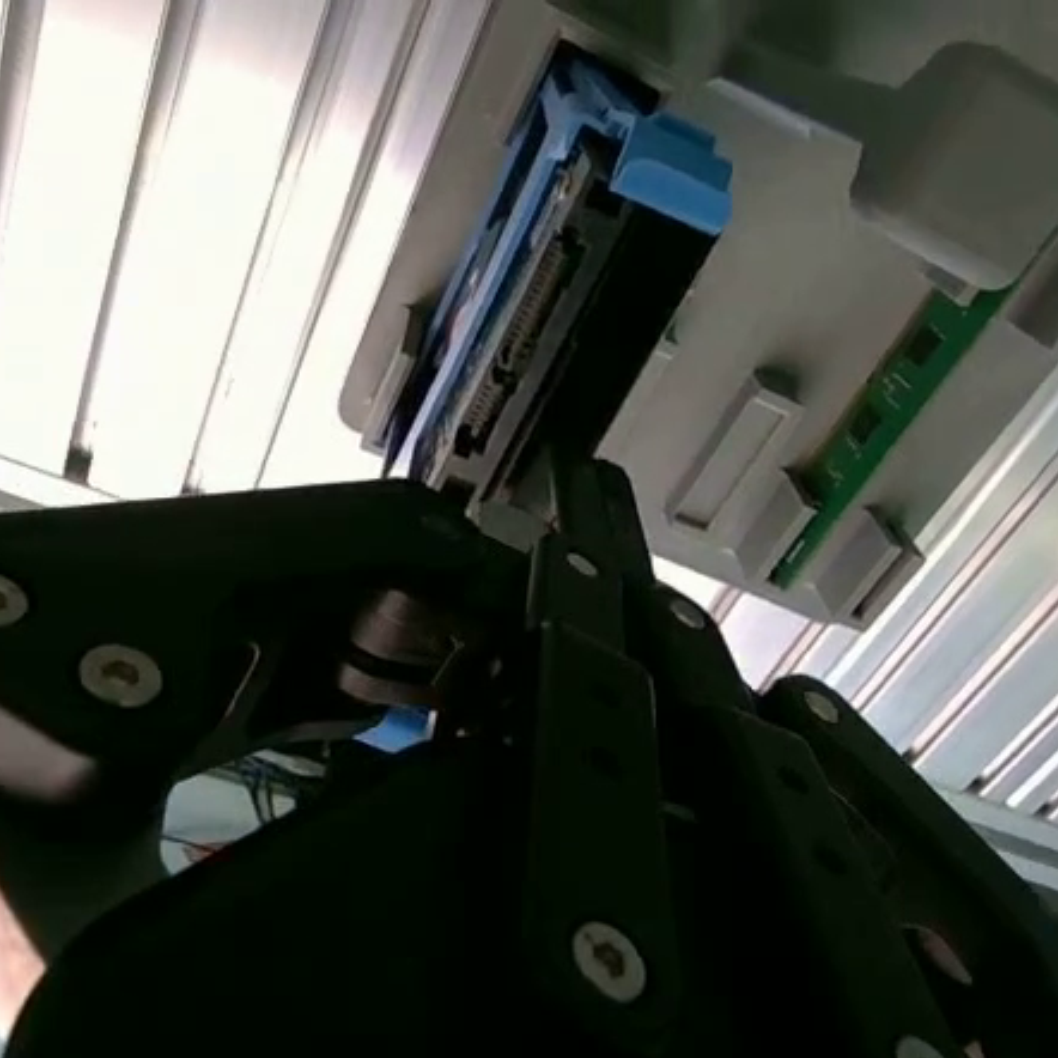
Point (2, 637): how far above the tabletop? 237mm
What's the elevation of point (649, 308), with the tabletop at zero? 154mm
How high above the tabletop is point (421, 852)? 247mm
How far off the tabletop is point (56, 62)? 0mm
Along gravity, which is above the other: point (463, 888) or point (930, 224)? point (463, 888)
